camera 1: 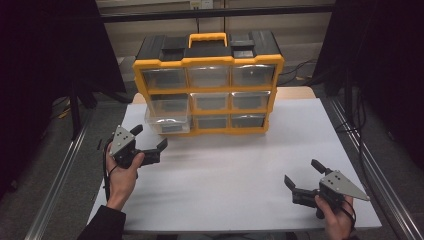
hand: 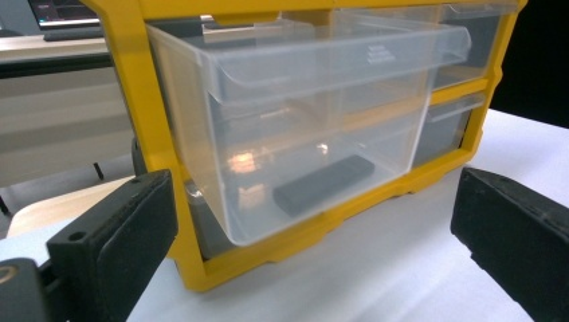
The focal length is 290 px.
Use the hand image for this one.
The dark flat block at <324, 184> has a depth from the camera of 14.7cm.
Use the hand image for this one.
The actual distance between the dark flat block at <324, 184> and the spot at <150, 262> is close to 9.1cm.
